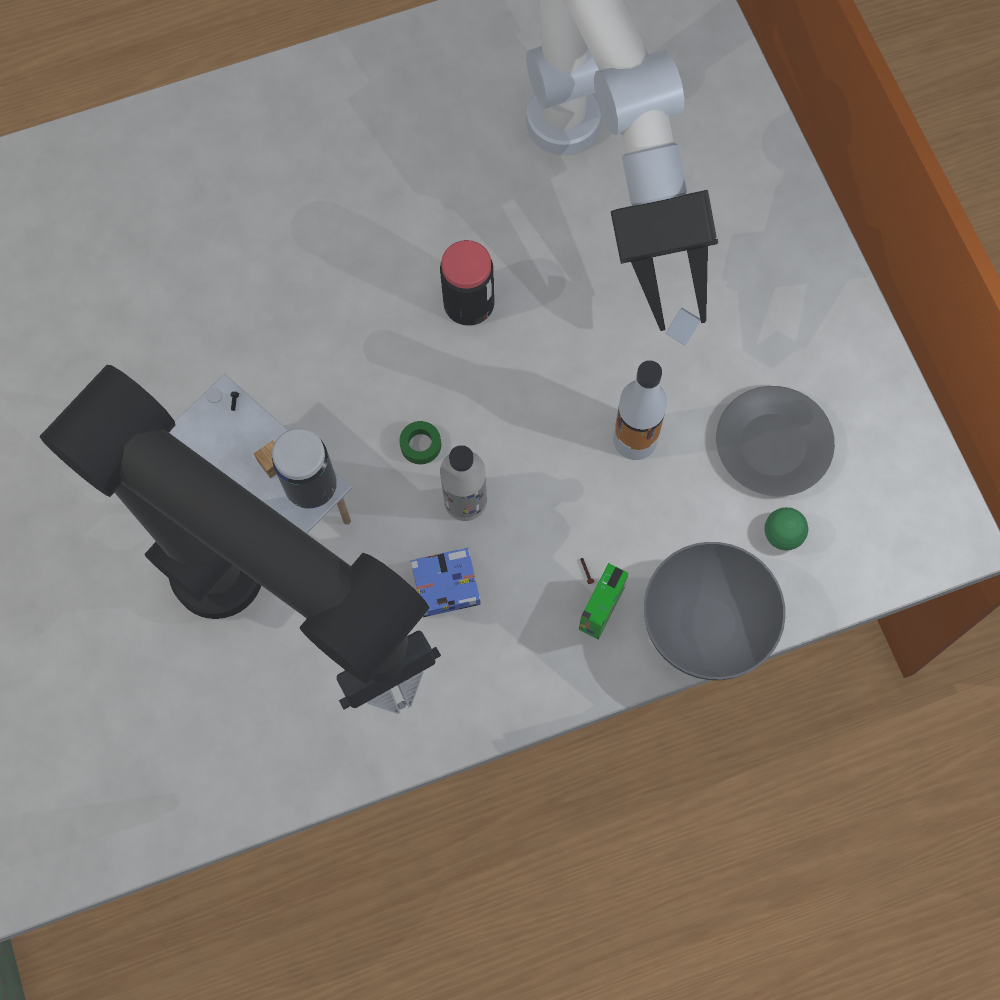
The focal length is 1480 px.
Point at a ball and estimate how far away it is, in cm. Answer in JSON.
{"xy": [786, 528], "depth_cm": 192.2}
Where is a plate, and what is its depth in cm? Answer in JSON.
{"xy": [775, 441], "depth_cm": 201.5}
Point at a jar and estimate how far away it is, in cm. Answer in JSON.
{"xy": [304, 468], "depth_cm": 171.4}
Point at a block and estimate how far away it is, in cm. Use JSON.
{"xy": [683, 326], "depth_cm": 191.2}
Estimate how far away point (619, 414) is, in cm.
191.5
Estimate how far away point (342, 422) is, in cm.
203.4
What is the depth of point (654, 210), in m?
1.865
